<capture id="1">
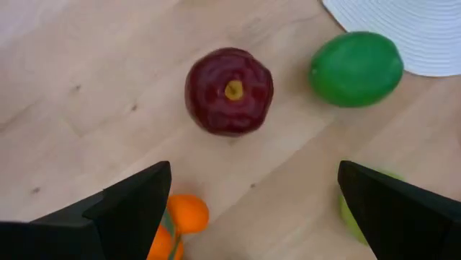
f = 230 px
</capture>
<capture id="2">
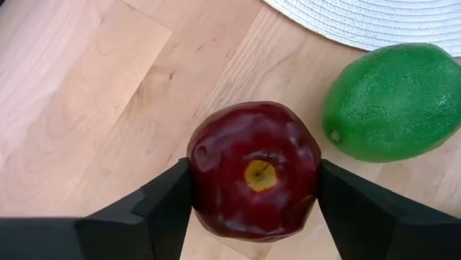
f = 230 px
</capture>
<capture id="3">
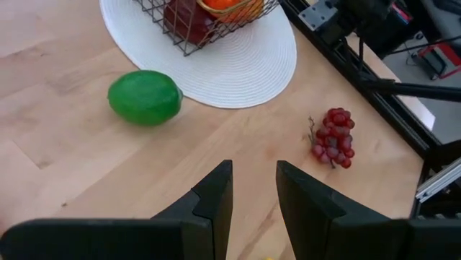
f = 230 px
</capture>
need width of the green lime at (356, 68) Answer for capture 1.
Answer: Looks like 8 centimeters.
